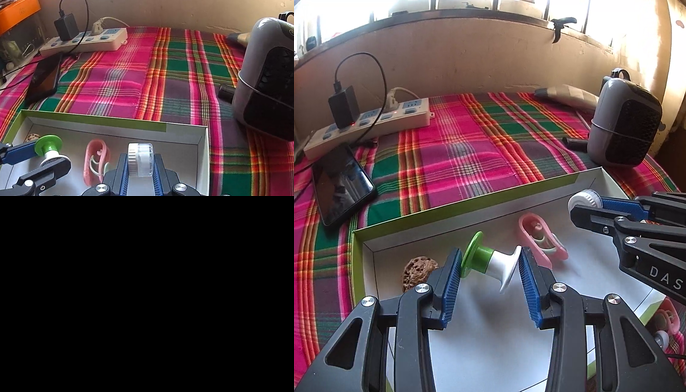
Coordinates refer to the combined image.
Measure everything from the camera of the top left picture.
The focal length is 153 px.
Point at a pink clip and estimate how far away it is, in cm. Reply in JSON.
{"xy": [96, 162], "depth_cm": 14.2}
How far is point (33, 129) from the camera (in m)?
0.193
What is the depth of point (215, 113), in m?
0.175
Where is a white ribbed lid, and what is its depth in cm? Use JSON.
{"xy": [141, 159], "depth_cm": 10.7}
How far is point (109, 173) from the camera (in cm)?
9.7
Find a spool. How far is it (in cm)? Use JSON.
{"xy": [48, 147], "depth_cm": 13.7}
